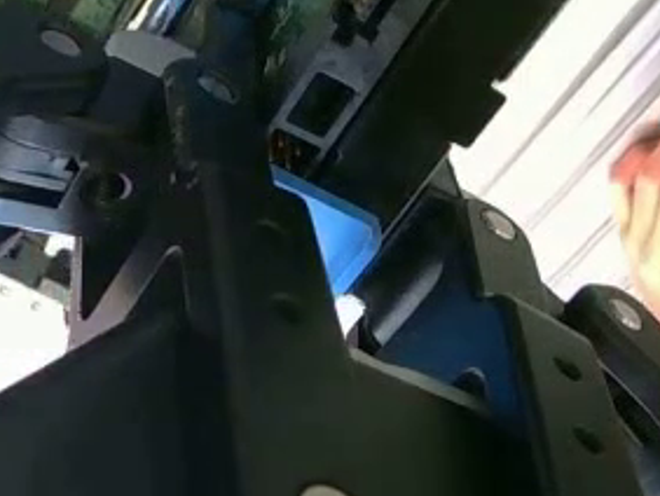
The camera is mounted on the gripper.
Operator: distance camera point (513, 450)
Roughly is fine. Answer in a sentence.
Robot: From the lens, point (513, 450) is about 9 cm away.
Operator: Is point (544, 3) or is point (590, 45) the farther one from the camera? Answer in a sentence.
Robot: Of the pair point (544, 3) and point (590, 45), the one farther out is point (590, 45).
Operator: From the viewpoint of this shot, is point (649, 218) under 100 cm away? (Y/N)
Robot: Y.
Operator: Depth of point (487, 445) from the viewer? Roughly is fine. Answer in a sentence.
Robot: Point (487, 445) is at a depth of 10 cm.
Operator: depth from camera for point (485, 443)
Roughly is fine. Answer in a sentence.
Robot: The distance from the camera to point (485, 443) is 10 cm.
